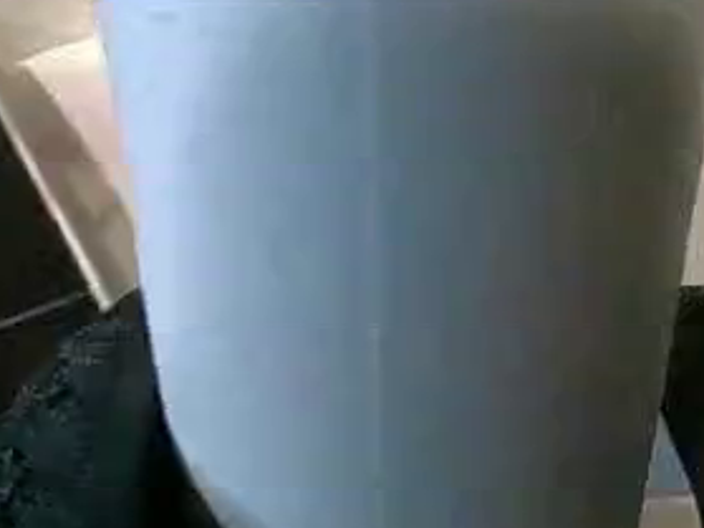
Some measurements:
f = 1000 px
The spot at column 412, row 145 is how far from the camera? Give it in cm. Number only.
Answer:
6.0
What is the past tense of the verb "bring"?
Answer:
The past tense of "bring" is "brought".
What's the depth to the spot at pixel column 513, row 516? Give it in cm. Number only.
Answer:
7.4
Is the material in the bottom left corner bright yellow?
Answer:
No, the material in the bottom left corner is very dark, close to black.
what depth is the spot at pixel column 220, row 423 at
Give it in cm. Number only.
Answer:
7.5
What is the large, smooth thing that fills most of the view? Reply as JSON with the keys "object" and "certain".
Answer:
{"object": "a smooth thing with rounded lower corners and a faint line down its middle", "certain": false}
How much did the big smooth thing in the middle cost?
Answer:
I can't tell its price from a photo.
